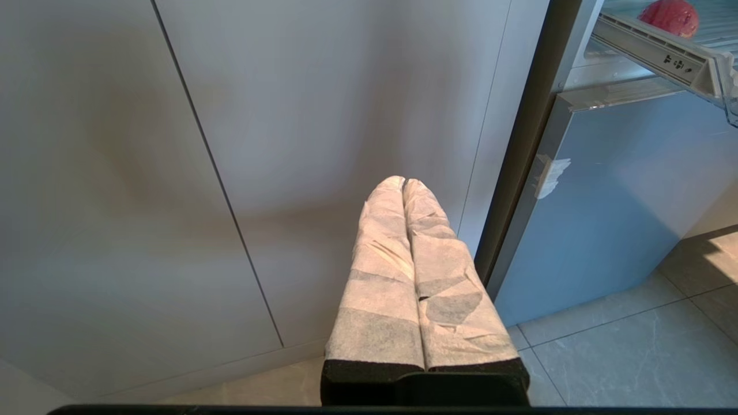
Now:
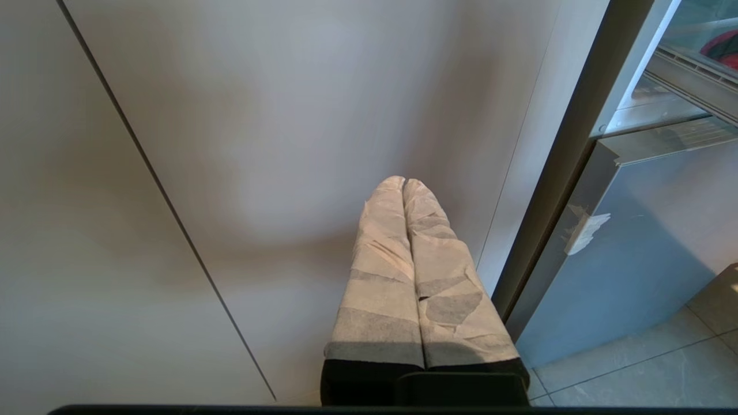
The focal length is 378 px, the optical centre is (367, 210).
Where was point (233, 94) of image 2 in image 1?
[258, 41]
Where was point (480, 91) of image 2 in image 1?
[454, 48]
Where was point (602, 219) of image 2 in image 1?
[563, 164]
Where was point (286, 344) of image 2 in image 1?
[293, 285]
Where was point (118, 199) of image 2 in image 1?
[164, 129]
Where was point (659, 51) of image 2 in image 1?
[604, 17]
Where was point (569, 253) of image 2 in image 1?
[539, 198]
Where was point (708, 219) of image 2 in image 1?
[663, 174]
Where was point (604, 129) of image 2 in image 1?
[563, 85]
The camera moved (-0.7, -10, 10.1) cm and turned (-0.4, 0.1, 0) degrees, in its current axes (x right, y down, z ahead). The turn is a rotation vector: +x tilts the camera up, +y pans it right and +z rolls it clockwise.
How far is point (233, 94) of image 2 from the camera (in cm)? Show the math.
Same point in image 1: (258, 41)
Lens distortion: small
Corrected for the turn = (258, 41) rotated by (0.4, -0.1, 0) degrees = (257, 38)
Parallax in y = 38 − 94 = -56 px
Pixels from centre = 38 − 210 = -172 px
Depth = (focal length × move down − pixels from centre × move ahead) ÷ parallax = (378 × (-10) − (-172) × 10.1) ÷ (-56) = (-3780 − (-1737.2)) ÷ (-56) = -2042.8 ÷ (-56) = 36.5 cm
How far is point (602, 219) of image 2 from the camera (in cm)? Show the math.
Same point in image 1: (563, 164)
Lens distortion: small
Corrected for the turn = (563, 164) rotated by (0.4, -0.1, 0) degrees = (562, 161)
Parallax in y = 161 − 219 = -58 px
Pixels from centre = 161 − 210 = -49 px
Depth = (focal length × move down − pixels from centre × move ahead) ÷ parallax = (378 × (-10) − (-49) × 10.1) ÷ (-58) = (-3780 − (-494.9)) ÷ (-58) = -3285.1 ÷ (-58) = 56.6 cm
